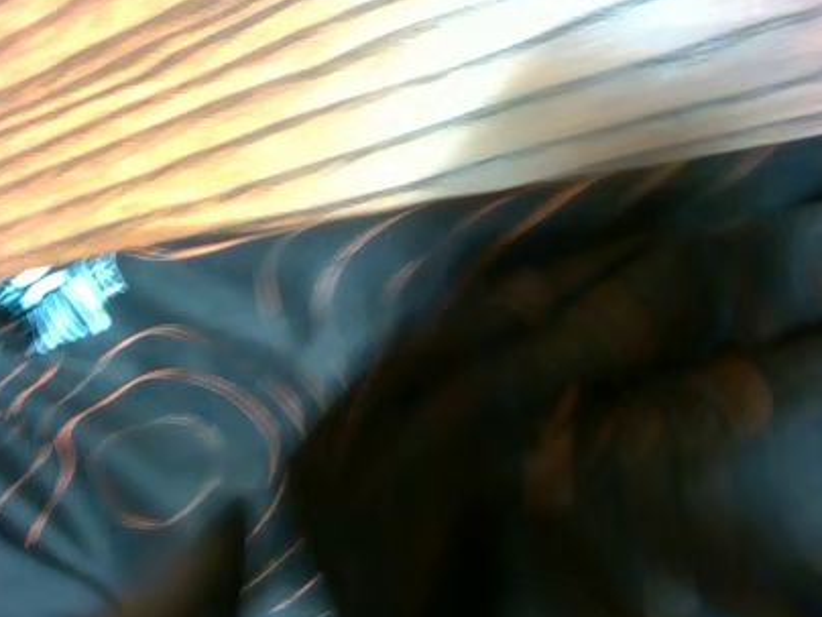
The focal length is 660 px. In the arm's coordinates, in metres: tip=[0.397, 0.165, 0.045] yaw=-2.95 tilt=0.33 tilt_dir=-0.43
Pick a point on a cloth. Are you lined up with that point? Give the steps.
Cloth: at (611, 410)
Where the gripper would land: (439, 394)
Offset right in the image ≈ 0.035 m
Offset up in the image ≈ 0.000 m
Image right, in the arm's axes = (cos(yaw), sin(yaw)) = (cos(-2.95), sin(-2.95)) = (-0.982, -0.190)
Image up, in the arm's axes = (-sin(yaw), cos(yaw)) = (0.190, -0.982)
Move = offset right × image right + offset up × image up = 0.035 × (-0.982, -0.190) + 0.000 × (0.190, -0.982) = (-0.034, -0.007) m
Goal = tip + move = (0.397, 0.165) + (-0.034, -0.007) = (0.363, 0.158) m
Distance to move = √((-0.034)² + (-0.007)²) = 0.035 m
Lined up (within 0.02 m)? 0.035 ≥ 0.02, so no
